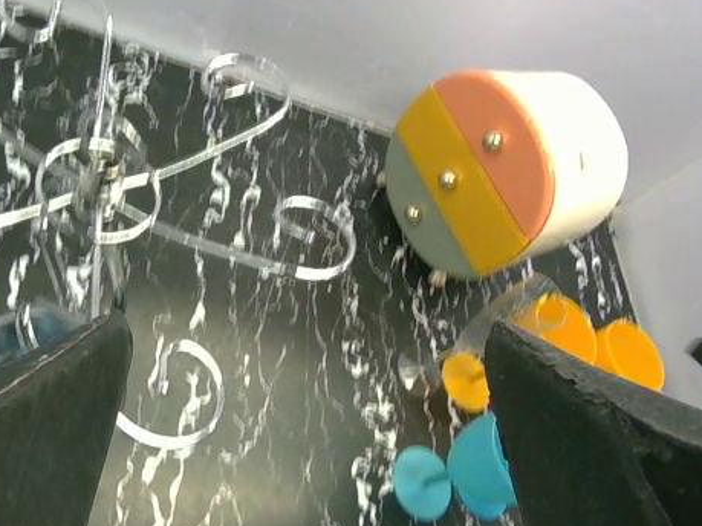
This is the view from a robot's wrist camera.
> Give me the range from the camera to the spot at pixel (x=245, y=152).
A) 120.4 cm
B) 75.2 cm
B)
> the depth at the spot at pixel (x=219, y=55)?
A) 123.1 cm
B) 79.9 cm
C) 51.9 cm
D) 189.8 cm
B)
> Quick one: depth of the spot at pixel (x=352, y=245)?
A) 17.5 cm
B) 76.8 cm
C) 28.6 cm
D) 46.9 cm
B)
> How far does the camera sit from the spot at pixel (x=620, y=182)?
A) 112.7 cm
B) 46.4 cm
C) 175.7 cm
D) 72.3 cm
D)
